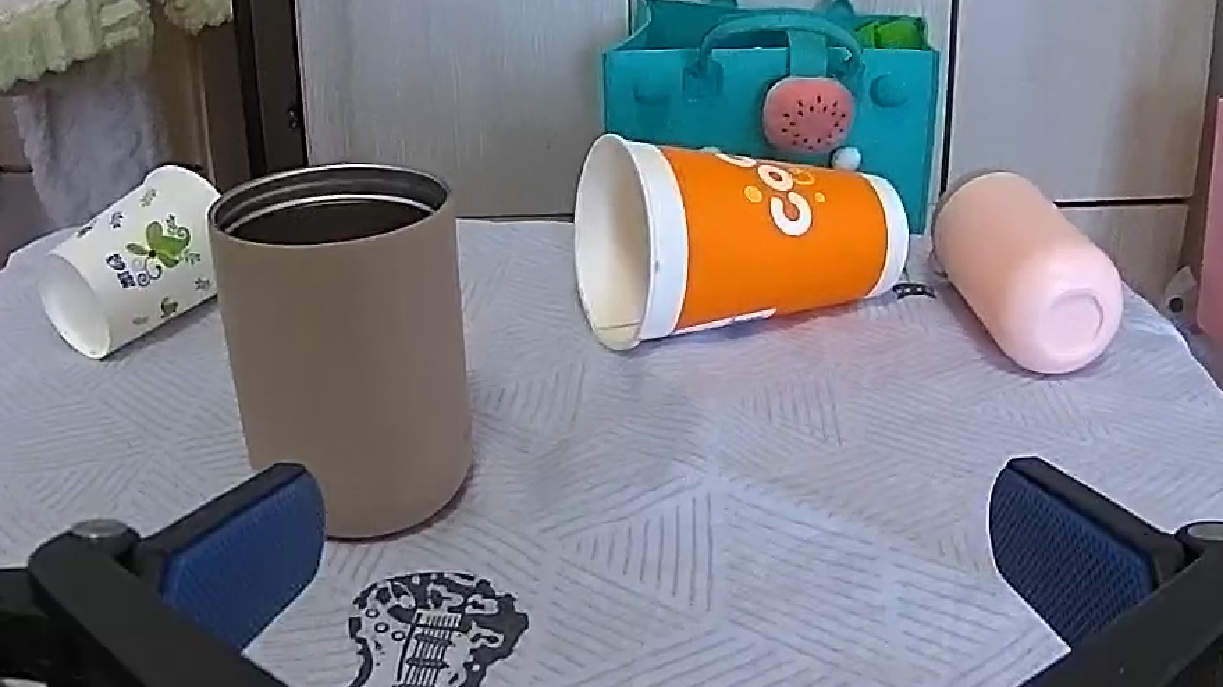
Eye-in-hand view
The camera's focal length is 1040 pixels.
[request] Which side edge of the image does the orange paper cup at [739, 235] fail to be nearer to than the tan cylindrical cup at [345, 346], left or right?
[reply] left
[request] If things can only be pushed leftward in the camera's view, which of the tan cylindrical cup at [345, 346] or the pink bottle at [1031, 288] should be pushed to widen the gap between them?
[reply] the tan cylindrical cup
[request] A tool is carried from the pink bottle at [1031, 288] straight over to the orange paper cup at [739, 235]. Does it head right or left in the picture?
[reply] left
